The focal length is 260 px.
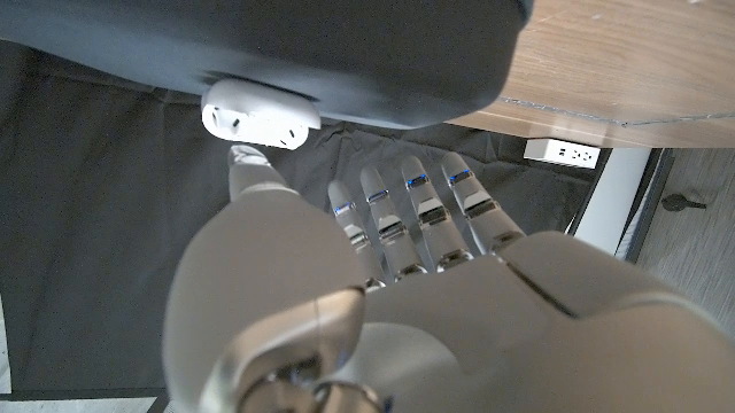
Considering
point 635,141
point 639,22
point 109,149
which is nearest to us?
point 639,22

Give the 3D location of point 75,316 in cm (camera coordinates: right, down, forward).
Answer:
(-72.4, 23.9, 64.5)

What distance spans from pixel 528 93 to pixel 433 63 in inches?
12.31

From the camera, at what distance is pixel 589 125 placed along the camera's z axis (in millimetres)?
428

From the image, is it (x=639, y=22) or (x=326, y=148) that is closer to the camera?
(x=639, y=22)

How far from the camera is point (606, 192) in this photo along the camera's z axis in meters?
1.527

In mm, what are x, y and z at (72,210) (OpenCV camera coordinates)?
(-671, -6, 593)

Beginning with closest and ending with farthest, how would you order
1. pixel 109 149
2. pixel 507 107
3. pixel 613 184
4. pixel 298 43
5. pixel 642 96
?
1. pixel 298 43
2. pixel 642 96
3. pixel 507 107
4. pixel 109 149
5. pixel 613 184

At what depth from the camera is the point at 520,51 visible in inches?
8.59

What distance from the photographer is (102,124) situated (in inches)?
22.00

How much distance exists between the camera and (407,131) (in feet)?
2.077

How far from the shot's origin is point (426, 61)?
86mm

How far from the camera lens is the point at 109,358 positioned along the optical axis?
0.674m

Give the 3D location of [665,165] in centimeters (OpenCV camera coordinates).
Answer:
(170.5, -24.5, 143.7)

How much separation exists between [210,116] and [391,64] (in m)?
0.108

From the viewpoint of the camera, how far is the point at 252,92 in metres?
0.132

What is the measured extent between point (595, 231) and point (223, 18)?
2.100m

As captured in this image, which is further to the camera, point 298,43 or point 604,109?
point 604,109

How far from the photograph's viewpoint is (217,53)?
0.290 feet

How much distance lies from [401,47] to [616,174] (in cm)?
207.1

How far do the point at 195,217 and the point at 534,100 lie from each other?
68.0 cm

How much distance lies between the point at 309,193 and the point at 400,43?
54.5cm

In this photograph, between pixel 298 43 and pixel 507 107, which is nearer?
pixel 298 43
